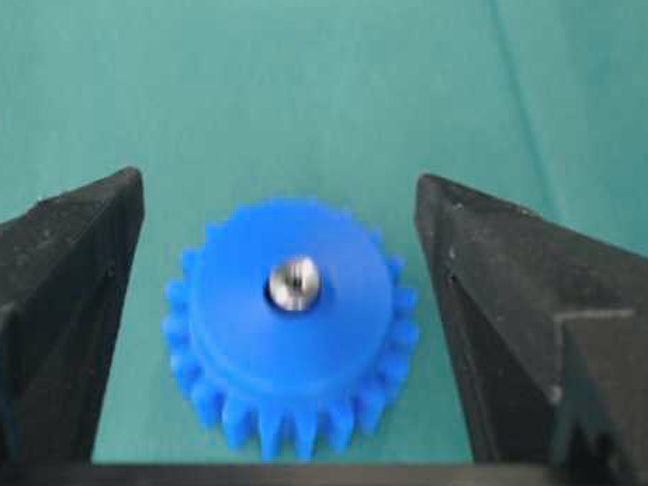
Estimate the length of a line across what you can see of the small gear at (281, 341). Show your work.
Real span ≈ 6.5 cm
Edges: (230, 444), (345, 214)
Apparent span = √((345 − 230)² + (444 − 214)²) = 257 px
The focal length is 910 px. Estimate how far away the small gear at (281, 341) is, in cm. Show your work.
Depth = focal length × real span / apparent span = 910 × 6.5 / 257 = 23.0 cm
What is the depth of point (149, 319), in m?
0.26
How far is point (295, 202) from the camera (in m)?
0.23
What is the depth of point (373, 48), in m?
0.30
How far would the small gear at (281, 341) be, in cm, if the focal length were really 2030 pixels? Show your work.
Depth = focal length × real span / apparent span = 2030 × 6.5 / 257 = 51.3 cm
